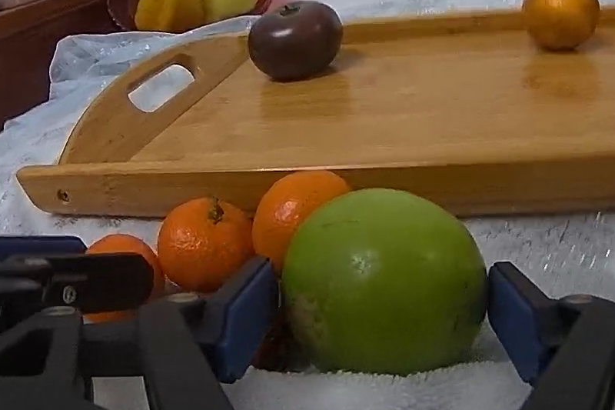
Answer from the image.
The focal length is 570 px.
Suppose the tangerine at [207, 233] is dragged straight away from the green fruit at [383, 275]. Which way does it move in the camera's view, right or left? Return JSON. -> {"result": "left"}
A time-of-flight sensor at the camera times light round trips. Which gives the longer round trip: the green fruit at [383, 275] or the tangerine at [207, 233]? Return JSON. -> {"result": "the tangerine"}
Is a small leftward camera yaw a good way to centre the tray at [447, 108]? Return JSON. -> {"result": "no"}
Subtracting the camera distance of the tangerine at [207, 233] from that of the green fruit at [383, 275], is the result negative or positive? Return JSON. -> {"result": "negative"}
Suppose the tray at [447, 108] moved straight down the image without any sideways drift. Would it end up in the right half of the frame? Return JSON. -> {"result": "yes"}
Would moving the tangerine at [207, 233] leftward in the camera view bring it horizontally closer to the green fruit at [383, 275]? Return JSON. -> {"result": "no"}
